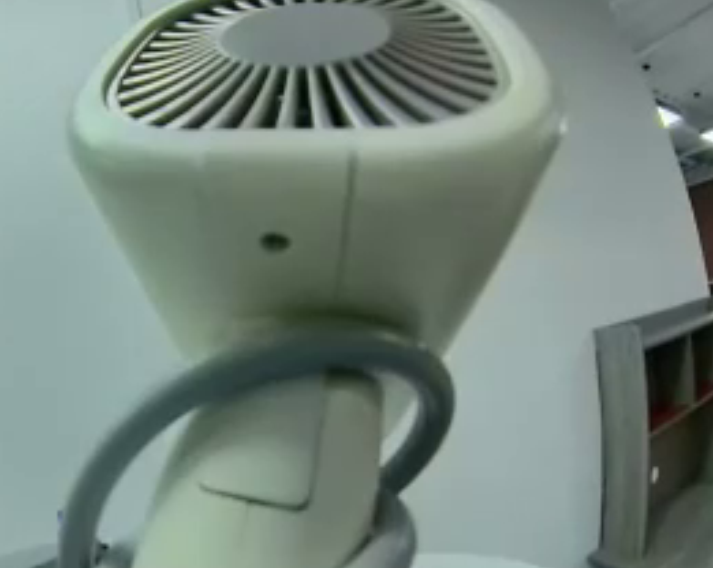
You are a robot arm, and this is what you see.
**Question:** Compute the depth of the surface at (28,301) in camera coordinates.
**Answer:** Roughly 53.4 cm.

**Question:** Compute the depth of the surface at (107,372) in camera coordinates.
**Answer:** Roughly 57.7 cm.

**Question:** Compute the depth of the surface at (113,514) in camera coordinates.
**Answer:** Roughly 54.9 cm.

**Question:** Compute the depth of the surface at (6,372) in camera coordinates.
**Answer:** Roughly 49.2 cm.

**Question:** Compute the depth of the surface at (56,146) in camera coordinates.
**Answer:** Roughly 60.7 cm.

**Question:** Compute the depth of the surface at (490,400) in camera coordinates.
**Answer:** Roughly 93.2 cm.

